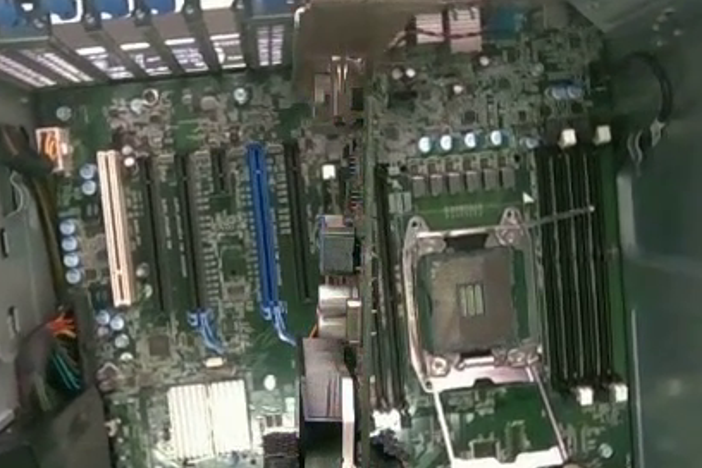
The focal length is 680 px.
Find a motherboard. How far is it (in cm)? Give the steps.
Location: (432, 233)
Endpoints: (82, 351), (617, 253)
Apparent size = √((617 − 82)² + (351 − 253)²) = 544 px
Real size ≈ 31.1 cm
Depth = focal length × real size / apparent size = 680 × 31.1 / 544 = 38.9 cm
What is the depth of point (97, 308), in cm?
38.4
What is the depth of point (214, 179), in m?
0.383
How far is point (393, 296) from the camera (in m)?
0.391
